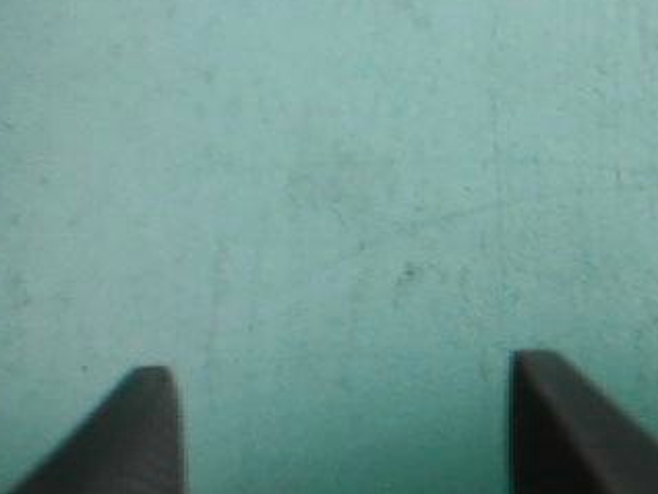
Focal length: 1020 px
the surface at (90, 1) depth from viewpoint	26 centimeters.
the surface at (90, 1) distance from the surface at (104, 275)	7 centimeters.
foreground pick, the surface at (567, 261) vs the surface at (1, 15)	The surface at (1, 15).
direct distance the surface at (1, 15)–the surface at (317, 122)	9 centimeters.
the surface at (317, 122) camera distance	28 centimeters.
